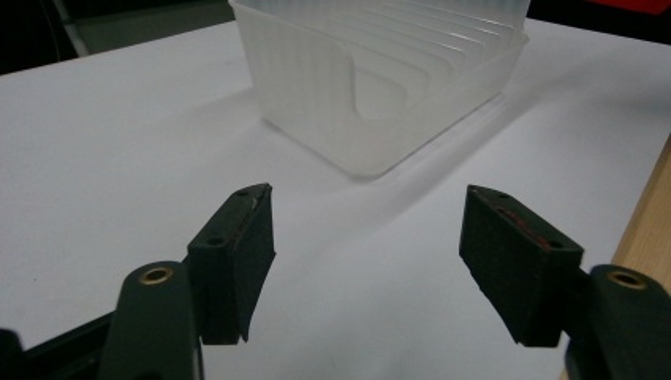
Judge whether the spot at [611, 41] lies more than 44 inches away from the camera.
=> No.
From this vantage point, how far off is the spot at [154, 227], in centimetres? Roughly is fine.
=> 21 centimetres.
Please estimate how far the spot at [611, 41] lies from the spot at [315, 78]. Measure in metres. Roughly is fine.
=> 0.48 metres.
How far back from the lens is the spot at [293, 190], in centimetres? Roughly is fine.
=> 23 centimetres.
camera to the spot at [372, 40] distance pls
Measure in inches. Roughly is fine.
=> 13 inches.
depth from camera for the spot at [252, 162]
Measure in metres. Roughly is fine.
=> 0.25 metres.
